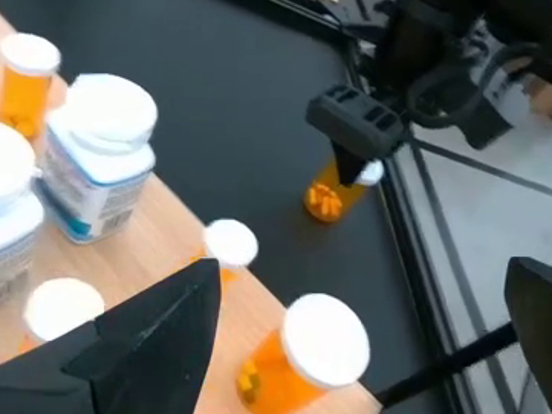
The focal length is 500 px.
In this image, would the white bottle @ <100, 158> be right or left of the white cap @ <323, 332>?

left

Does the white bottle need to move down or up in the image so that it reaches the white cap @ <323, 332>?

down

